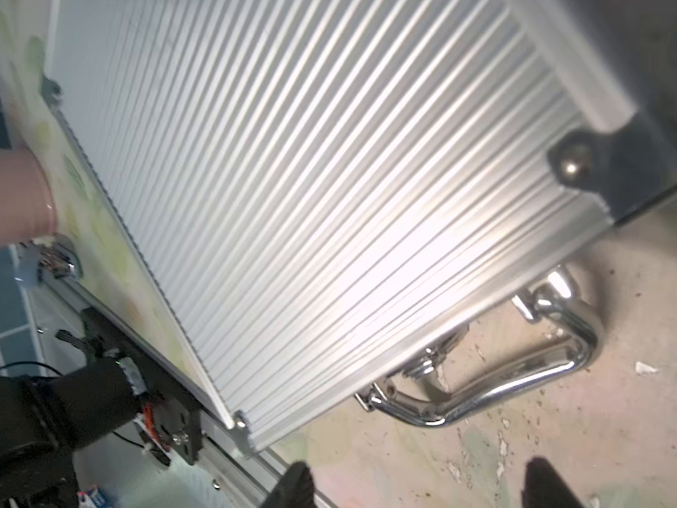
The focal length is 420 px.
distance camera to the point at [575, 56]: 2.6 inches
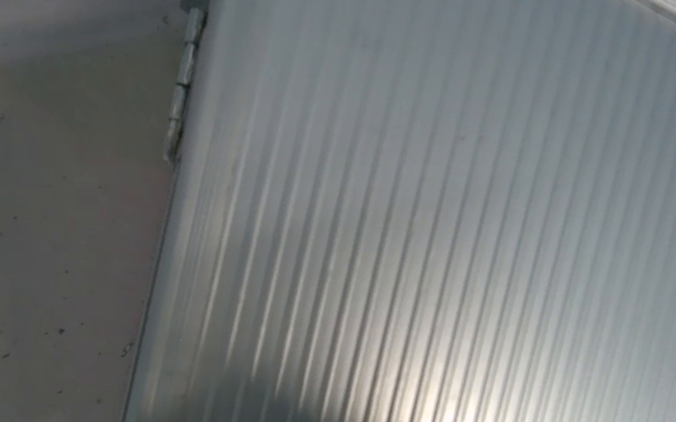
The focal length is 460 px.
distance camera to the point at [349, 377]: 3.3 inches
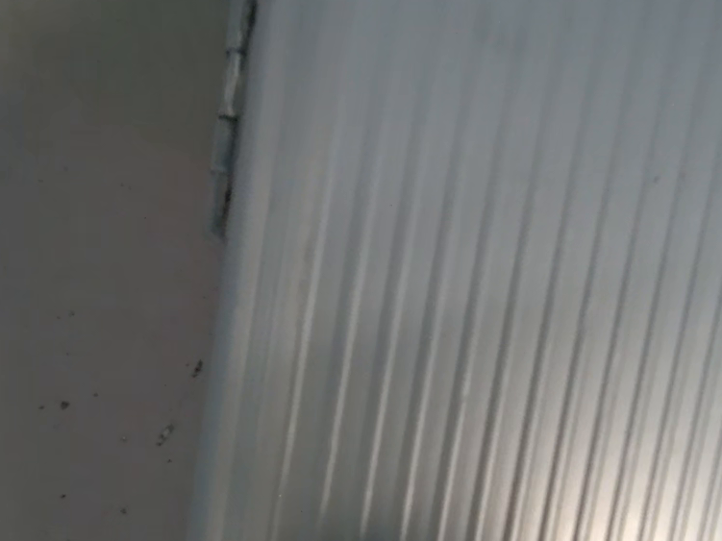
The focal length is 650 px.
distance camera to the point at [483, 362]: 3.3 inches
